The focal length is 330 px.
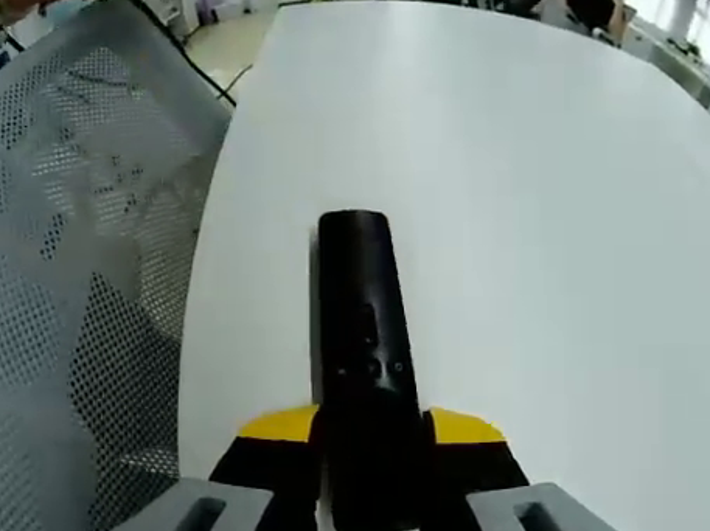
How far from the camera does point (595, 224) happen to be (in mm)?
188

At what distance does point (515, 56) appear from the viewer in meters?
0.36

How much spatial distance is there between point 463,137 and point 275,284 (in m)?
0.18

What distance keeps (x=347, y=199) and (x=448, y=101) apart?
158mm

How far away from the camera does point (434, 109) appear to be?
0.845 feet

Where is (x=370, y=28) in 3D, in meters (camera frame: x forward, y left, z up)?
(0.395, -0.020, 0.350)

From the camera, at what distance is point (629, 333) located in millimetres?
142

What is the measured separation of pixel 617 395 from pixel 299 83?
0.36 metres

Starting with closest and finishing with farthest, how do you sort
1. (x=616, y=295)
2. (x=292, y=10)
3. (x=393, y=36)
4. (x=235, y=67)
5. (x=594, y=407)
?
(x=594, y=407) < (x=616, y=295) < (x=393, y=36) < (x=292, y=10) < (x=235, y=67)

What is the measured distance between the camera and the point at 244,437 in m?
0.08

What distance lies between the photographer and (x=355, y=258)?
0.463 feet

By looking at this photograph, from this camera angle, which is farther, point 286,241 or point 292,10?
point 292,10

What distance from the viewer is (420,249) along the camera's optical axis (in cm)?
17.8

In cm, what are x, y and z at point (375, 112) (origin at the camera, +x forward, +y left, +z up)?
(25.3, -1.6, 12.8)

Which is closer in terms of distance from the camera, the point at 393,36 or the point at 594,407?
the point at 594,407

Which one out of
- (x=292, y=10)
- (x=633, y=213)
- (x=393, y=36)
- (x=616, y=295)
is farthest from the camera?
(x=292, y=10)

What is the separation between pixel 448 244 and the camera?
0.18 m

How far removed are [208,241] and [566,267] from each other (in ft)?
0.70

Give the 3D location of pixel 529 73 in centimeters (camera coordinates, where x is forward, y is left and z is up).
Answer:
(32.5, -22.2, 24.4)

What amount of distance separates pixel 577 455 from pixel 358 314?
129 mm

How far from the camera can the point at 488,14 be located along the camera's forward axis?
1.690 ft

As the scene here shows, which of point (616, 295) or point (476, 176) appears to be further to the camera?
point (476, 176)

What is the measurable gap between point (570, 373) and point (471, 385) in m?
0.06
